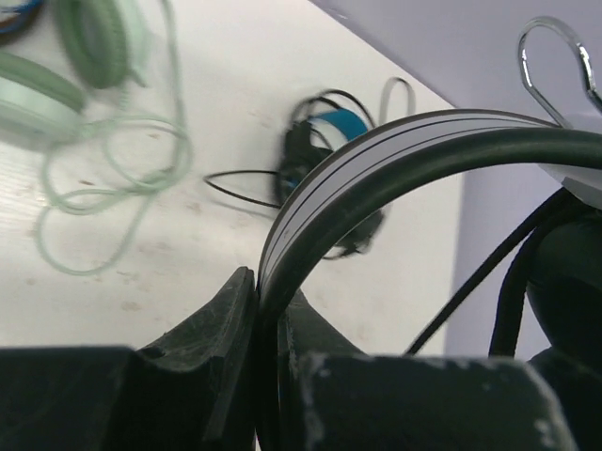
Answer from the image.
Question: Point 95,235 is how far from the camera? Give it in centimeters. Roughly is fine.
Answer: Approx. 42 cm

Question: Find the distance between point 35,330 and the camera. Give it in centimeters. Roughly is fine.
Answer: Approx. 38 cm

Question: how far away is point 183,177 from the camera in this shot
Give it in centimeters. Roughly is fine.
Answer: Approx. 48 cm

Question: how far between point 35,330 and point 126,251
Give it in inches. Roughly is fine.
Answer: Approx. 5 in

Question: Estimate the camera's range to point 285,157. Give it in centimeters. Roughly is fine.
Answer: Approx. 54 cm

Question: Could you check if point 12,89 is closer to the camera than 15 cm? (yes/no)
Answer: No

